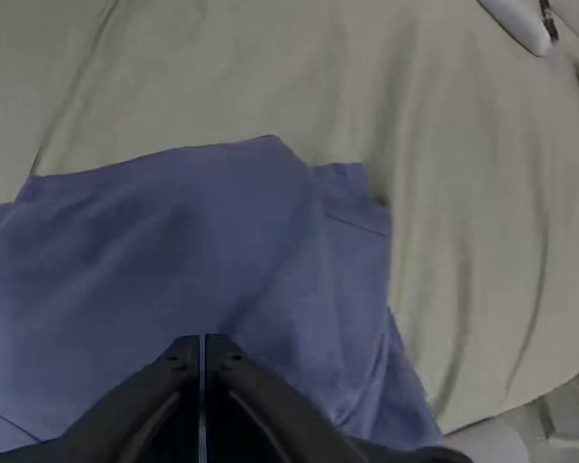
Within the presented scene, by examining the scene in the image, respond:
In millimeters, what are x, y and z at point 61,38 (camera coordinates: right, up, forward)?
(-224, 201, 245)

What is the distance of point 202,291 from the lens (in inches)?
5.46

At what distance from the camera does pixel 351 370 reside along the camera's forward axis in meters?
0.137

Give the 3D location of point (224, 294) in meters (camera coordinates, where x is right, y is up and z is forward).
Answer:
(-0.027, -0.027, 0.139)

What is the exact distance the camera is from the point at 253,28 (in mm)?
244

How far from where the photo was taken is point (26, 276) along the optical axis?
0.431ft

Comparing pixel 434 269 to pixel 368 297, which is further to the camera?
pixel 434 269

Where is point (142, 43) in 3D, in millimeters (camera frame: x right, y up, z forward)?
(-119, 164, 236)

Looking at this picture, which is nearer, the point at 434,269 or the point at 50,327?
the point at 50,327

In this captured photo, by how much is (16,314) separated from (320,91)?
229 millimetres

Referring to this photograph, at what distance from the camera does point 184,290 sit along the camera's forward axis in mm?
139

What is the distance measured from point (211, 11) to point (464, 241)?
10.79 inches

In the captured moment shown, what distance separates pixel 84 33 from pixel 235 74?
181 mm

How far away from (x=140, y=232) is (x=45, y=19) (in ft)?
1.152

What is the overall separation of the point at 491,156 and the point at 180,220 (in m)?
0.203

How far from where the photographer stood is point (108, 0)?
0.890 ft

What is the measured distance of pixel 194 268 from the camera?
5.60 inches

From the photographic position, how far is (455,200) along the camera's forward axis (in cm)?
18.8

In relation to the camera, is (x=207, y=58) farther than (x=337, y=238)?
Yes

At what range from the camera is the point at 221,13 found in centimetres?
25.3

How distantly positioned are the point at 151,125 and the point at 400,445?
0.766ft

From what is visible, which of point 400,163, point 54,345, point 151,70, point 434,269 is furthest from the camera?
point 151,70

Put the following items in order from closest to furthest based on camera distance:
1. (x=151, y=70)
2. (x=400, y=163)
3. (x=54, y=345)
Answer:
(x=54, y=345) < (x=400, y=163) < (x=151, y=70)
